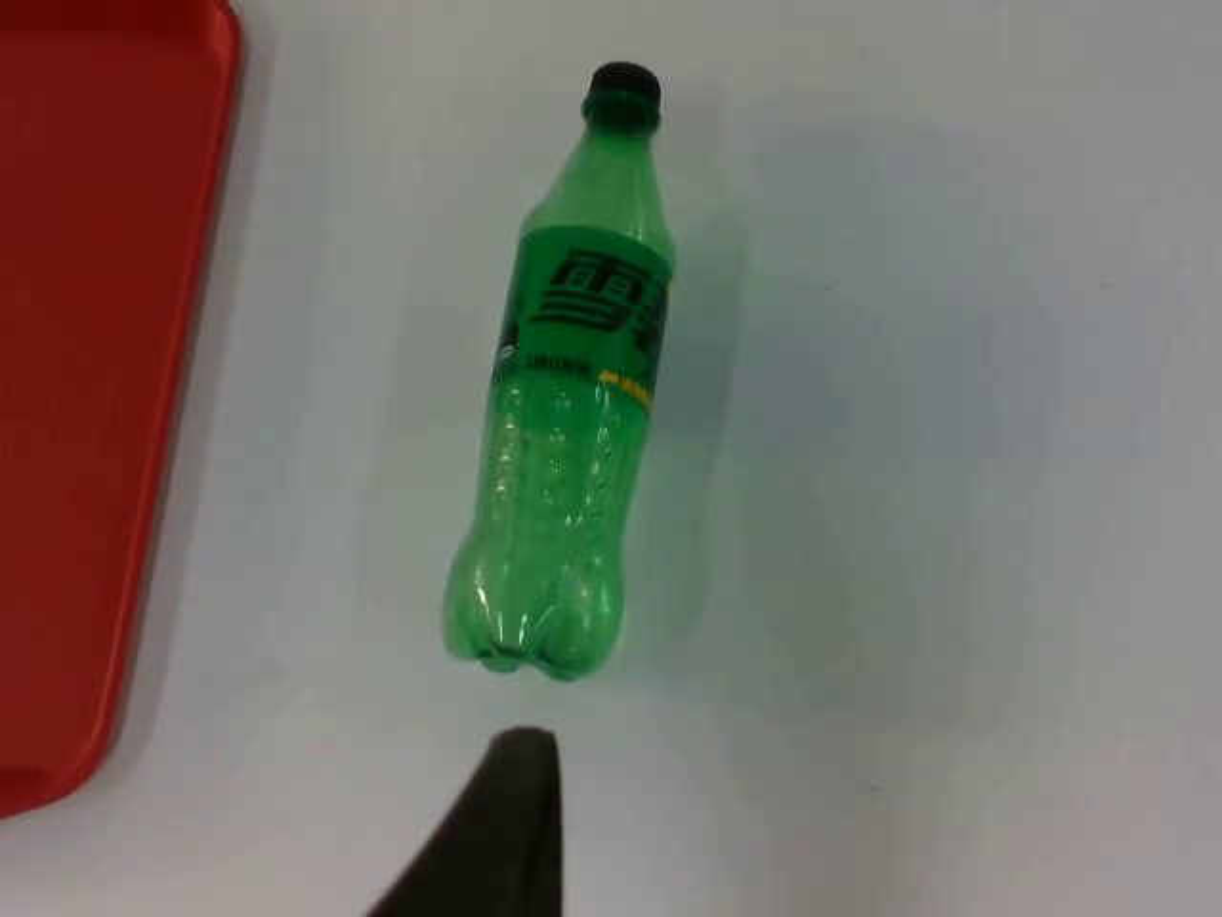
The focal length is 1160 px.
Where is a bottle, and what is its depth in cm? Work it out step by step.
Pixel: (537, 574)
Opposite edges: (495, 357), (654, 381)
Size in the image = √((654 − 495)² + (381 − 357)²) = 161 px
Physical size ≈ 5.8 cm
Depth = focal length × physical size / size in the image = 1160 × 5.8 / 161 = 41.8 cm
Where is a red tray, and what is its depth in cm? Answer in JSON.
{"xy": [117, 86], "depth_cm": 51.7}
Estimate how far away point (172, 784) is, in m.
0.428
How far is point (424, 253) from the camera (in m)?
0.490
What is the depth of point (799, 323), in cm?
47.3
